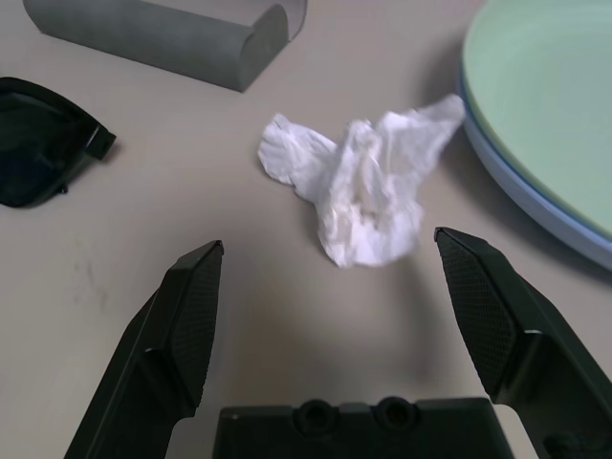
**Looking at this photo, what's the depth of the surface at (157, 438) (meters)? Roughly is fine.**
The depth is 0.08 m.

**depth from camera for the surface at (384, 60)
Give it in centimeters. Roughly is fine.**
Maybe 22 cm.

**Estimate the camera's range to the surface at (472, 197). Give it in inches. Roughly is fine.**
The depth is 6 in.

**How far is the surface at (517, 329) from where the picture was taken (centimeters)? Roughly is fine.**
It's 8 cm away.

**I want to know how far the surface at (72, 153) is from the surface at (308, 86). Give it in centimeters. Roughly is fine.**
roughly 12 cm

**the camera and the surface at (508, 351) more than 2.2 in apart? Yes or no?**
Yes

